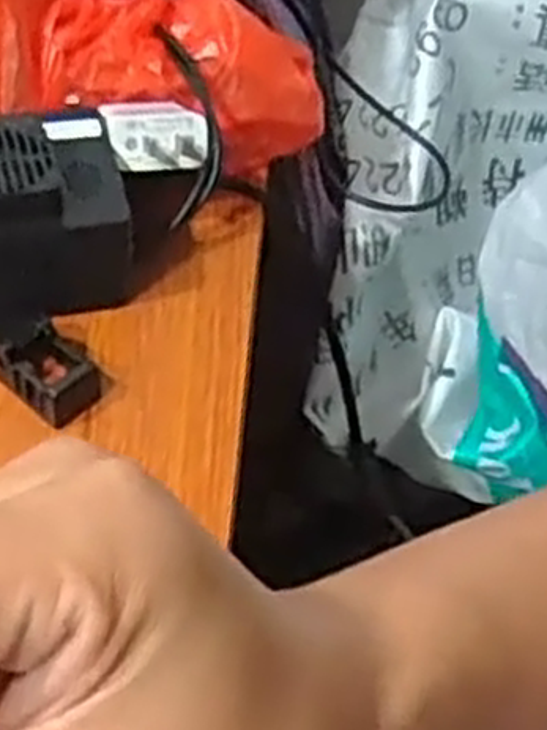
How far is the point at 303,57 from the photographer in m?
0.52

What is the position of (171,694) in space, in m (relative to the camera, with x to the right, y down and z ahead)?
(-0.015, 0.046, 0.174)

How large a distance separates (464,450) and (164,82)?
0.840ft

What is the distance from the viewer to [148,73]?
0.48 meters

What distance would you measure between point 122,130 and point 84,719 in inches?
12.32

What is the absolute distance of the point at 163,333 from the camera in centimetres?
43.8

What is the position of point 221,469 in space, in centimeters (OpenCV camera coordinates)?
(-1.8, 3.5, 40.7)

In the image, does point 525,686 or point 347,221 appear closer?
point 525,686

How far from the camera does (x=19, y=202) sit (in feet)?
1.31

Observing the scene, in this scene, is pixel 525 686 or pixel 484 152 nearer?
pixel 525 686

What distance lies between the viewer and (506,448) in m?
0.61

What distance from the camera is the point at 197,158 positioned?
1.507ft

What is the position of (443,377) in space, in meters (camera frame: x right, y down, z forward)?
(0.090, 0.006, 0.638)

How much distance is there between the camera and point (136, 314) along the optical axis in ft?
1.47

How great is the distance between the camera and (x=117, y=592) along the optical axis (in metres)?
0.17

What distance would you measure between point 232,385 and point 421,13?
30.6cm

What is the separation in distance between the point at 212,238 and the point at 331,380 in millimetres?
174

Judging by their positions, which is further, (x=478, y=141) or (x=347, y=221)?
(x=478, y=141)

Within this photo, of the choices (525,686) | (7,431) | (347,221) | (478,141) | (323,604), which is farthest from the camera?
(478,141)

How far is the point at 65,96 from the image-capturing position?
482 mm

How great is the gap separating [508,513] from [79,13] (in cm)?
28.9

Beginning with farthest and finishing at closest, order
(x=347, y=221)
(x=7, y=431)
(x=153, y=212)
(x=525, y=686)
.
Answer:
(x=347, y=221), (x=153, y=212), (x=7, y=431), (x=525, y=686)

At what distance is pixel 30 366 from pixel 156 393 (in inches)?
1.91
